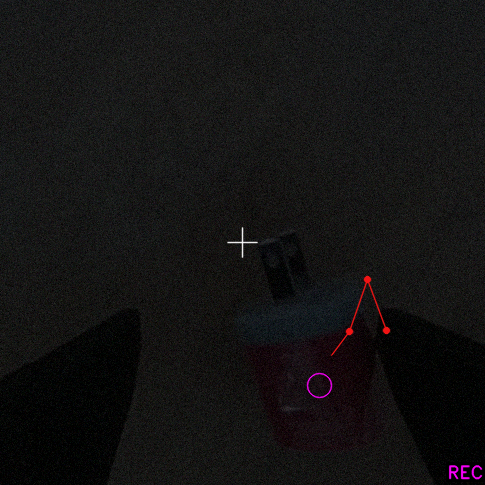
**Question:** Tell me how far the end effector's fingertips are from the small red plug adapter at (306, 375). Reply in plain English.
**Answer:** 17 millimetres away.

